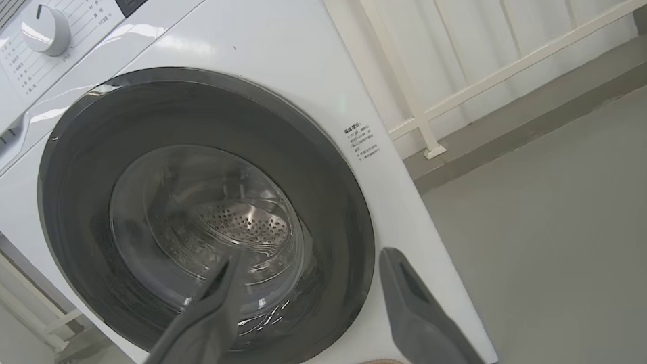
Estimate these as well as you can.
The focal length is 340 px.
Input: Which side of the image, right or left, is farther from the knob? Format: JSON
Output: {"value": "right"}
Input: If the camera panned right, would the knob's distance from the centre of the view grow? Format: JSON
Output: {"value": "yes"}
